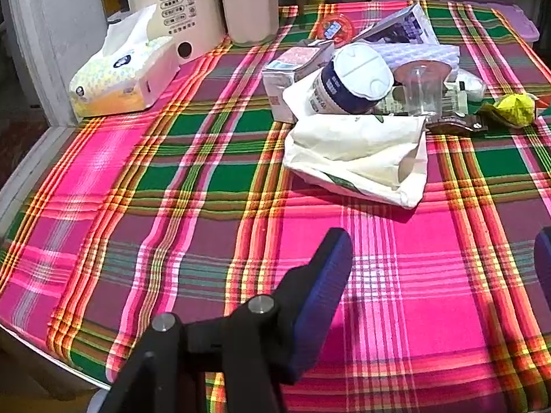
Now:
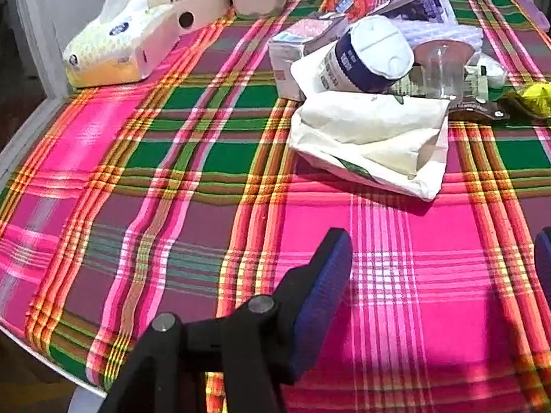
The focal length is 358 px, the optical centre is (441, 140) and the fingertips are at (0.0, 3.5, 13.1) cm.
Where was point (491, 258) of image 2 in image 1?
[468, 258]
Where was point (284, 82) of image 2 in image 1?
[278, 106]
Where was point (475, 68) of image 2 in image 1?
[454, 84]
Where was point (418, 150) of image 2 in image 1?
[399, 163]
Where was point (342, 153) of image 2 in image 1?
[331, 169]
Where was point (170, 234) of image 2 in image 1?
[181, 248]
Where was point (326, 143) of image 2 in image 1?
[316, 161]
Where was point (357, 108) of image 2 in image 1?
[343, 129]
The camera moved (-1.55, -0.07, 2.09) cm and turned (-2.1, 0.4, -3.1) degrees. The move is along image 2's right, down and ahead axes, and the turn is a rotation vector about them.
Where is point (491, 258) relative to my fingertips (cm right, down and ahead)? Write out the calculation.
In image 1: (468, 258)
Lens distortion: small
Corrected for the turn = (468, 258) rotated by (2.1, -0.4, 3.1) degrees = (459, 245)
Disparity in x = 459 − 491 = -32 px
Pixels from centre = 459 − 441 = 18 px
Depth = (focal length × move right − pixels from centre × move ahead) ÷ disparity = (358 × (-1.55) − 18 × 2.09) ÷ (-32) = (-554.9 − 37.62) ÷ (-32) = -592.52 ÷ (-32) = 18.5 cm
Right of the camera ≈ 2.7 cm
Down from the camera ≈ 6.4 cm
From the fingertips = (right, down, depth) − fingertips = (2.7, 6.4, 18.5) − (0.0, 3.5, 13.1) = (2.7, 2.9, 5.4) cm
Between the fingers? no
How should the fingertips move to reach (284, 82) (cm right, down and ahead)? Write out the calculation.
In image 1: (278, 106)
Lens distortion: too large to triangulate
Depth by eye ≈ 26.1 cm
Right of the camera ≈ -12.4 cm
Down from the camera ≈ -4.6 cm
From the fingertips = (right, down, depth) − fingertips = (-12.4, -4.6, 26.1) − (0.0, 3.5, 13.1) = (-12.4, -8.1, 13.0) cm
Between the fingers? no
